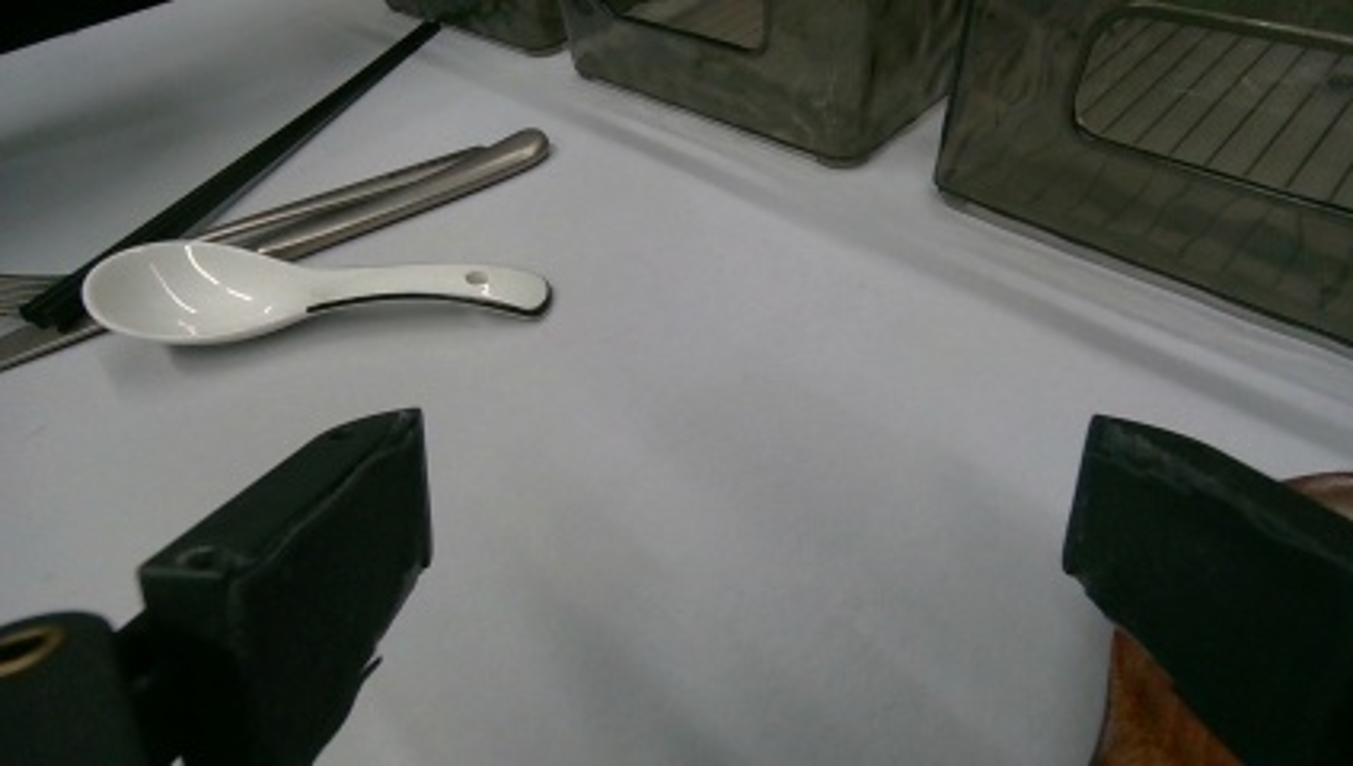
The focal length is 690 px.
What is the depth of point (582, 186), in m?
0.242
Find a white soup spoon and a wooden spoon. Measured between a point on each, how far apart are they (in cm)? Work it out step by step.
White soup spoon: pixel (272, 292), depth ≈ 20.5 cm
Wooden spoon: pixel (1172, 726), depth ≈ 9.5 cm
Offset in the image plane ≈ 20.2 cm
Depth offset = 20.5 - 9.5 = 11.0 cm
Total distance = √(offset in the image plane² + depth offset²) = √(20.2² + 11.0²) = 23.0 cm
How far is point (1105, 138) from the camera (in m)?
0.169
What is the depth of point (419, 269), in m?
0.198
